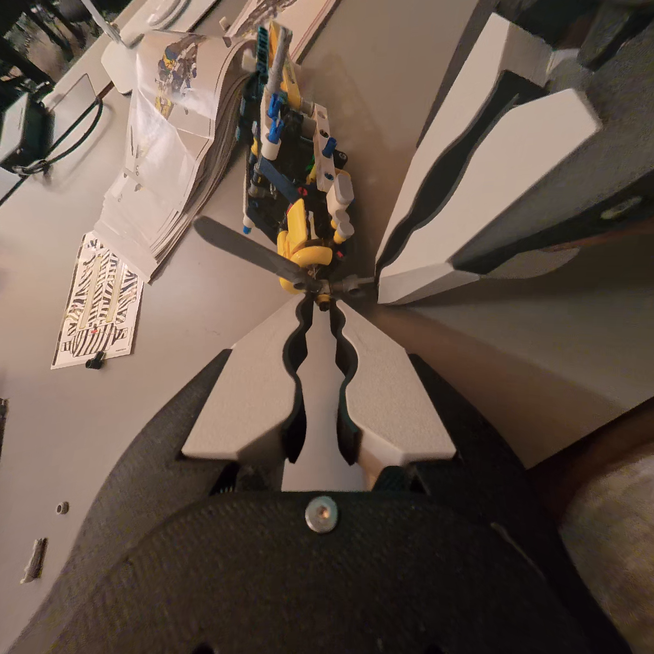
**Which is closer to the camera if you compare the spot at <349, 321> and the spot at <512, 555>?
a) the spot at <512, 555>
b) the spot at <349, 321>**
a

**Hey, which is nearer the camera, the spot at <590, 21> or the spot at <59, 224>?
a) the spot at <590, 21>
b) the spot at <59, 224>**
a

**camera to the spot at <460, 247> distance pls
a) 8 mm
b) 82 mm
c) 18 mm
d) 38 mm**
b

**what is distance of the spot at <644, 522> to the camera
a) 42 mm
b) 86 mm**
b

